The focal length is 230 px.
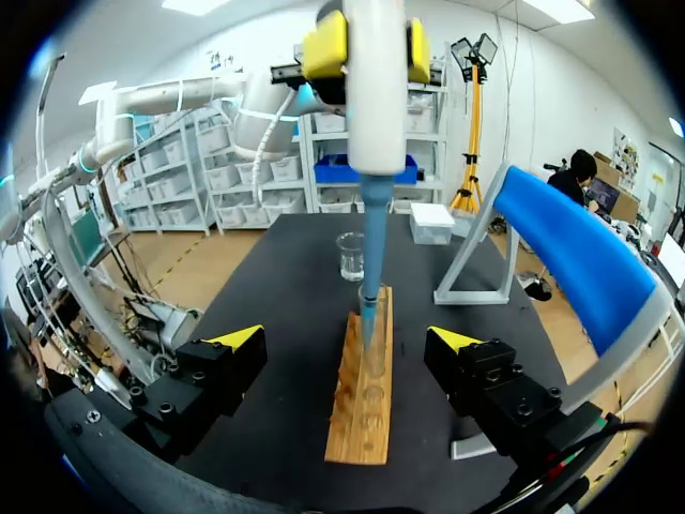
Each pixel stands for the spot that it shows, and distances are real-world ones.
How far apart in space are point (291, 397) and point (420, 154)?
2342 mm

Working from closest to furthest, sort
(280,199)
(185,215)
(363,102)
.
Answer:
(363,102)
(280,199)
(185,215)

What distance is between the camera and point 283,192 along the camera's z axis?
228.3cm

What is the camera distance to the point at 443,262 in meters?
0.500

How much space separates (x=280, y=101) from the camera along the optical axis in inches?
10.54

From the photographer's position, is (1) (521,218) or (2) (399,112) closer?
(2) (399,112)

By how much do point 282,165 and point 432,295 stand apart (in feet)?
6.097

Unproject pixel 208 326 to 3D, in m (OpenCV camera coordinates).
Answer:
(-0.272, 0.149, 0.364)

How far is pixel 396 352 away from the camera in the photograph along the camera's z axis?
31.9 cm

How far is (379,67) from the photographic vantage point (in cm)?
6.6

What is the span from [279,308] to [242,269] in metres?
0.183

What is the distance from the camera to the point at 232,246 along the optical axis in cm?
209.5

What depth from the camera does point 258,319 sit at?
1.267ft

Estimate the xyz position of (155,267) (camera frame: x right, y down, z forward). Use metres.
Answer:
(-2.146, 0.193, 1.855)

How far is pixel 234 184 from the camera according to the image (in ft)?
6.811

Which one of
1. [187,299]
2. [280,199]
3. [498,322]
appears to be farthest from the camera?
[280,199]

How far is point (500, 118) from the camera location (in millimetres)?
1634

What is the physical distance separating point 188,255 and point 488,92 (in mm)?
3584

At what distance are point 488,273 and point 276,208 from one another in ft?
6.216

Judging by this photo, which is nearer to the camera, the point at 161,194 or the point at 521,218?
the point at 521,218

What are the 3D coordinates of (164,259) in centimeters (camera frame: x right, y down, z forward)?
(-210.3, 11.2, 197.3)

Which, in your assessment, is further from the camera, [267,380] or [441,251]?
[441,251]

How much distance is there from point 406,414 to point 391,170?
294 millimetres
